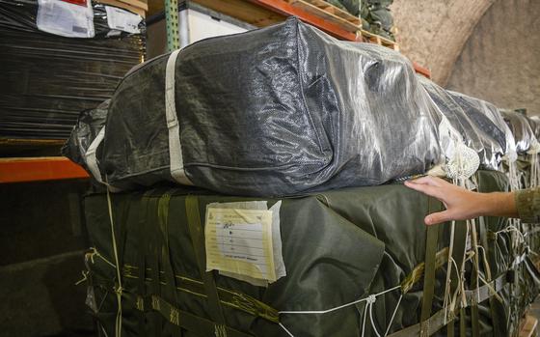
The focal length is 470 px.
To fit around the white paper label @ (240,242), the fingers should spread one hundred sixty-nine millimetres.
